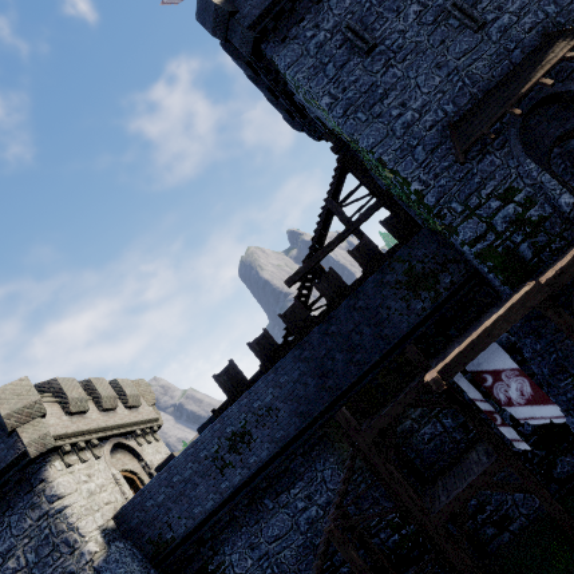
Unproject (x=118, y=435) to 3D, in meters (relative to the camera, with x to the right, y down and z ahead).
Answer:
(-8.43, 7.55, 23.79)

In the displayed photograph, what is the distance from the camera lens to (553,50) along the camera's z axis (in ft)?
42.0

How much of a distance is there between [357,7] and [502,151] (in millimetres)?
8037

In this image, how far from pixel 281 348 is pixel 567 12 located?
54.1ft

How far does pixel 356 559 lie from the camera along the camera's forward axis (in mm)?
13492

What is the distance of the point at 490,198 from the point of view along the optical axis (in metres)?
13.8

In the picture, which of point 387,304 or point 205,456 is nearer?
point 387,304

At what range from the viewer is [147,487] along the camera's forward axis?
62.3 feet

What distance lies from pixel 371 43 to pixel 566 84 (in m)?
7.03

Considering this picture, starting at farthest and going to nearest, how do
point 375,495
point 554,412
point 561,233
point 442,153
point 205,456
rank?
point 205,456 → point 375,495 → point 442,153 → point 561,233 → point 554,412

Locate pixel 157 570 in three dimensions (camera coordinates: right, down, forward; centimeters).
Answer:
(-498, 1124, 1864)

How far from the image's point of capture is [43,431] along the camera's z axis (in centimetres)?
1882

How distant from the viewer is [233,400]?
63.2ft

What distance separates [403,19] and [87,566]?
23.5 metres

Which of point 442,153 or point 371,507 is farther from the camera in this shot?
point 371,507

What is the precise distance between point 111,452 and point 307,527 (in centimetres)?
1129

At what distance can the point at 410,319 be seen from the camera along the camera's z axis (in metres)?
16.4

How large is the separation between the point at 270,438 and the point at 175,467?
424 cm

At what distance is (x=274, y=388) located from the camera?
1777 centimetres

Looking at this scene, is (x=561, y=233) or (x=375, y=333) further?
(x=375, y=333)

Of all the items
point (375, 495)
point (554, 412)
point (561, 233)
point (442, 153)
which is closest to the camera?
point (554, 412)

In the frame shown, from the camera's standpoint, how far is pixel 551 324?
484 inches

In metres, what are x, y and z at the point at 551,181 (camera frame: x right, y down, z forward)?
(8.72, -3.45, 12.90)
